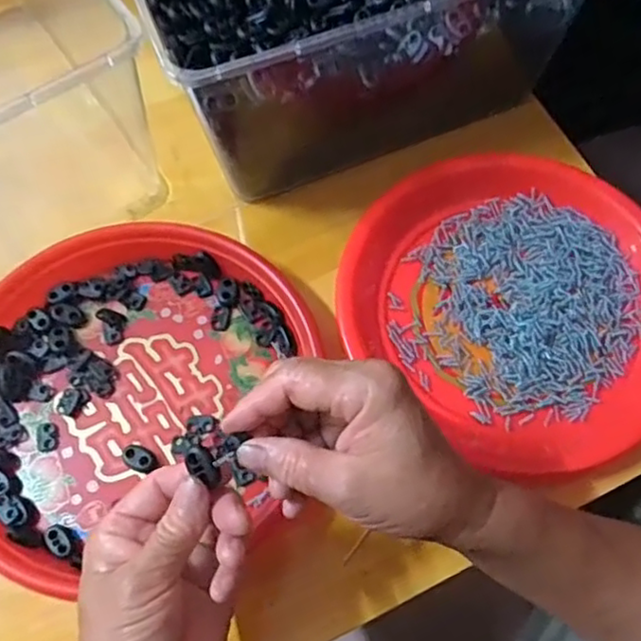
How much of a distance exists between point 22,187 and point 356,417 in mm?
363

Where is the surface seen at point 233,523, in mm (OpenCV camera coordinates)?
(-39, 91, 280)

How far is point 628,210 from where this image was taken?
1.459 feet

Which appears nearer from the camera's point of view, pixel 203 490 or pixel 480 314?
pixel 203 490

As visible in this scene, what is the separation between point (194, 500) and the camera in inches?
11.25

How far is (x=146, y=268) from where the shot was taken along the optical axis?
1.496ft

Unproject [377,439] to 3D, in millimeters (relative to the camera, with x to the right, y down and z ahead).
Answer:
(24, 51, 265)

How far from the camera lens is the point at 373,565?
37.6 centimetres

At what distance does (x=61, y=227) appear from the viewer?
0.495m

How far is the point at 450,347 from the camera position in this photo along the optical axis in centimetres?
42.4

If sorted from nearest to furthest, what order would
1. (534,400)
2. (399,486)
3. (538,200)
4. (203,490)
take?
1. (399,486)
2. (203,490)
3. (534,400)
4. (538,200)

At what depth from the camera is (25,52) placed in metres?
0.551

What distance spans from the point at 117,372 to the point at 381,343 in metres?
0.176

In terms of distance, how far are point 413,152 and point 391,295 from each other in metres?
0.132

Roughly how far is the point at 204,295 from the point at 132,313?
50 millimetres

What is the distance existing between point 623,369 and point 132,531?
0.321 meters

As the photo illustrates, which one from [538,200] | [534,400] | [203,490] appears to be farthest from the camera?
[538,200]

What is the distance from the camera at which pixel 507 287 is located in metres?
0.437

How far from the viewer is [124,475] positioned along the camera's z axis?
1.297ft

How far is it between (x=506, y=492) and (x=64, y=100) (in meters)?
0.426

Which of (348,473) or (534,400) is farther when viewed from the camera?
(534,400)

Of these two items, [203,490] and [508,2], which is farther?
[508,2]

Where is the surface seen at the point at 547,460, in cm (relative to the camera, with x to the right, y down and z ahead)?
(14.3, 8.8, 38.7)
